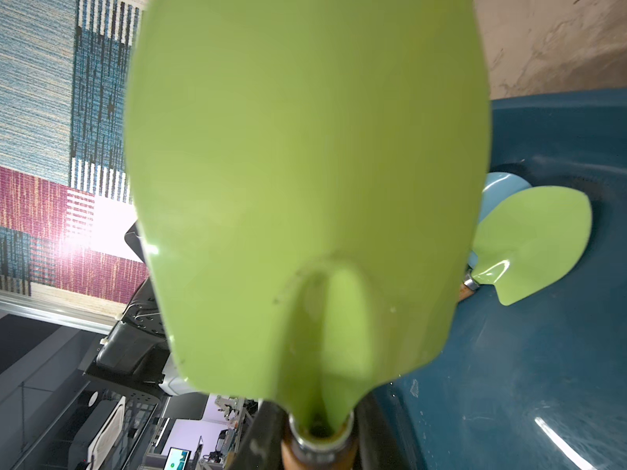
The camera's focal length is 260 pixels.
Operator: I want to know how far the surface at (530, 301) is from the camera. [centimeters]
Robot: approximately 21.3 centimeters
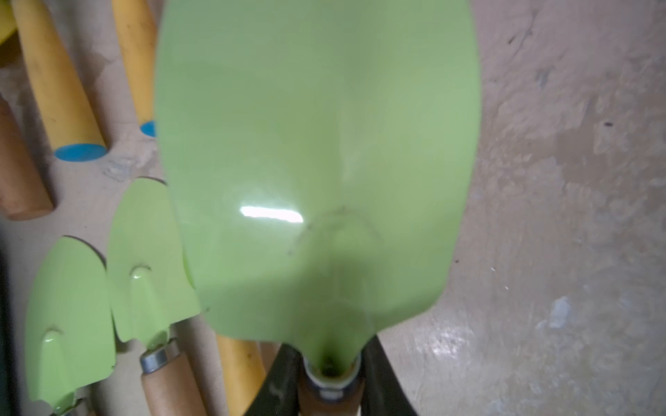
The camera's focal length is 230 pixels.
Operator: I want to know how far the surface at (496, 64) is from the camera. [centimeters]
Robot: approximately 13.4 centimeters
